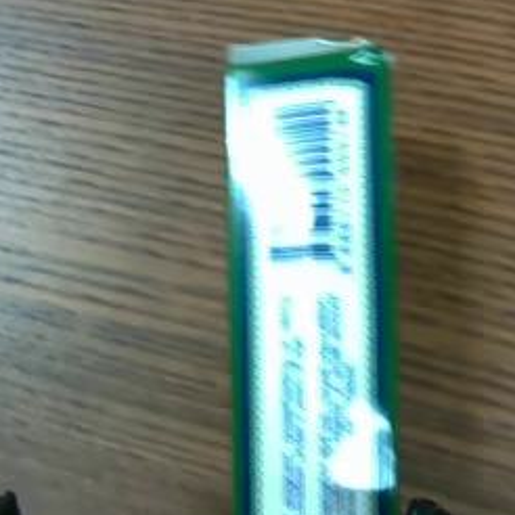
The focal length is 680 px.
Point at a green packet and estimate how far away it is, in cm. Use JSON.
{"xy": [306, 84], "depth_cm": 9.8}
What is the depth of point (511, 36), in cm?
12.9
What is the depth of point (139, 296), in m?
0.136
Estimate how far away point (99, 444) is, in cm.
13.5
